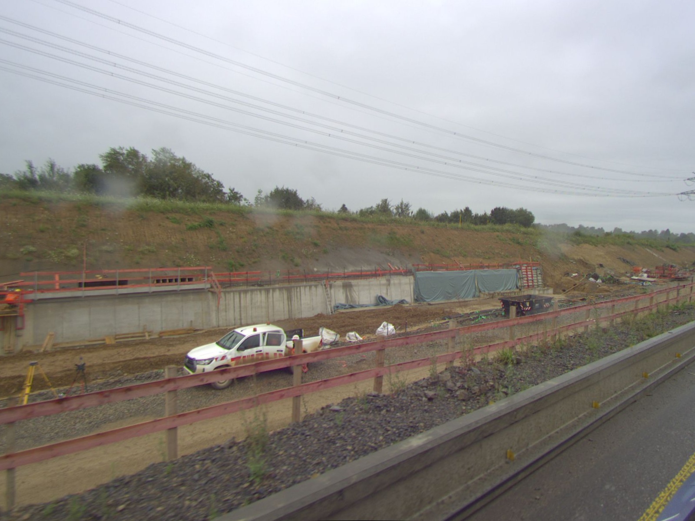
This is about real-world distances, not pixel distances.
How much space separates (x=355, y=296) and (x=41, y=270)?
22043mm

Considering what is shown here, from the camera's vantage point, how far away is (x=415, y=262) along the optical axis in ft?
150

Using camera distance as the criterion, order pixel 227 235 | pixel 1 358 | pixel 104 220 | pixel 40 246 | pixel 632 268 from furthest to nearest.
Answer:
pixel 632 268
pixel 227 235
pixel 104 220
pixel 40 246
pixel 1 358

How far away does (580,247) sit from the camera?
249 feet

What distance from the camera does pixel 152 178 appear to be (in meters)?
46.8

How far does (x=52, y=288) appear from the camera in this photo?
79.9 ft

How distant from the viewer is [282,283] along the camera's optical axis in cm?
3377

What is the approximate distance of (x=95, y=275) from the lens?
28147mm

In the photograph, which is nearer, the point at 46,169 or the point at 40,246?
the point at 40,246

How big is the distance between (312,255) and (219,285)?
11442mm

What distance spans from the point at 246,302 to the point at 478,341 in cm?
1675

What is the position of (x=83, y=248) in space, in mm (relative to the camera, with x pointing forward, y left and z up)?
(29793, 17768, 762)

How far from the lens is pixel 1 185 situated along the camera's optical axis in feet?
112

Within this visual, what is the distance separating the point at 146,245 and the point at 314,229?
16.2 metres

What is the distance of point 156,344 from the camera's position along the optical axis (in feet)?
73.4

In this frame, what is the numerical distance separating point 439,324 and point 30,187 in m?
38.4

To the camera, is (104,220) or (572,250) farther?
(572,250)

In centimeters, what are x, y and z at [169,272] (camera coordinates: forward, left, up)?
(3091, 1250, -82)

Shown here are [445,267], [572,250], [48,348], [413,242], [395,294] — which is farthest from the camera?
[572,250]

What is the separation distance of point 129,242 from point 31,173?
16594mm

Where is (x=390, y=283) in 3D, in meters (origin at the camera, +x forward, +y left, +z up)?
(39.96, -4.06, -2.09)

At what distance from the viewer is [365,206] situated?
55.7 m

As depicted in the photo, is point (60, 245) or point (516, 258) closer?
point (60, 245)
